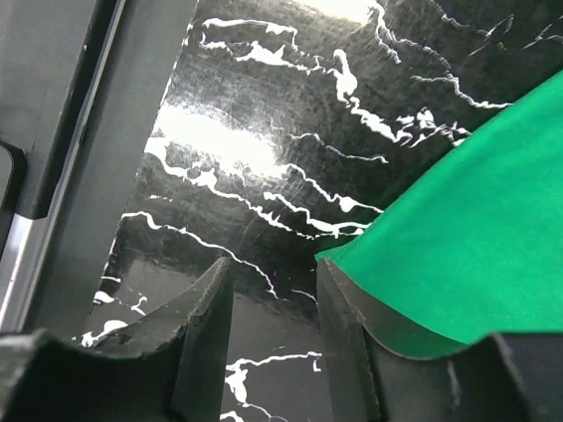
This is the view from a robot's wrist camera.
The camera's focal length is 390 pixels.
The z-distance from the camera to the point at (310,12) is 7.1 inches.
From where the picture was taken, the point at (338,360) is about 3.8 inches away.
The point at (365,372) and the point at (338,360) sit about 1.2 inches from each other.
